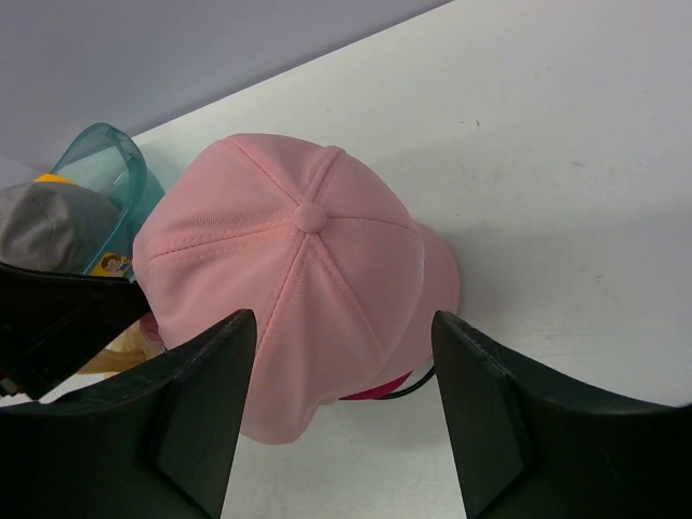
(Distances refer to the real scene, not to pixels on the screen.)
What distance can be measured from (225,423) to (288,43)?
551 millimetres

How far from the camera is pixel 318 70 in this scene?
1.858 feet

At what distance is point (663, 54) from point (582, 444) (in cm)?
43.7

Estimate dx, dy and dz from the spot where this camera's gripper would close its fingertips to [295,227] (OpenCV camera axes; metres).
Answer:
(-0.019, -0.033, 0.049)

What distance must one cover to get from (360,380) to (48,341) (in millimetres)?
172

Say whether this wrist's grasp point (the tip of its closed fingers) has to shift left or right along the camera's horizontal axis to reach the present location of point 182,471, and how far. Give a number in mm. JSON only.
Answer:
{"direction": "left", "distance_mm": 29}

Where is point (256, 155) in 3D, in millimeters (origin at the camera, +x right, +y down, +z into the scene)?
(-45, -53, 218)

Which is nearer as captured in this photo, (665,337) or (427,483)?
(665,337)

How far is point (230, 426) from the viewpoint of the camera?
4.63 inches

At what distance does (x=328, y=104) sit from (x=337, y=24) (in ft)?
0.318

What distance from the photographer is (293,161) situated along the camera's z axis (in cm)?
21.9

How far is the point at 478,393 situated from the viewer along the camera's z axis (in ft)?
0.310

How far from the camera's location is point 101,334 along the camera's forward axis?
25.0 centimetres

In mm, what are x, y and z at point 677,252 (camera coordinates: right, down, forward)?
(250, -4, 315)

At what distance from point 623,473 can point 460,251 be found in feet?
1.178

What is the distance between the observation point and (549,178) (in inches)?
14.85

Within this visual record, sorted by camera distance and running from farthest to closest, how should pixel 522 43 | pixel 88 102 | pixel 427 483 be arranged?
pixel 88 102 → pixel 522 43 → pixel 427 483

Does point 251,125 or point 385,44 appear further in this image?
point 251,125

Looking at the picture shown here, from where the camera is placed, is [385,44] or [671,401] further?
[385,44]

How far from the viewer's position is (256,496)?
433mm

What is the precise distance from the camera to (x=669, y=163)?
0.333 metres

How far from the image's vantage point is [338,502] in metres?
0.389

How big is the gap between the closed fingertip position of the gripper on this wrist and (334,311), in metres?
0.057

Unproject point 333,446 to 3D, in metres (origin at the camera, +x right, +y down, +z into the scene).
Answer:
(-0.010, 0.181, 0.408)

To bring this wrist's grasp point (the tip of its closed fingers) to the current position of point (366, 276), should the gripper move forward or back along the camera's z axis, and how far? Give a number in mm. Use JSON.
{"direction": "forward", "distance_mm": 61}

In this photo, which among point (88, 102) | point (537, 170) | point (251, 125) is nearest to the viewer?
point (537, 170)

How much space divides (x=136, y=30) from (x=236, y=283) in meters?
0.500
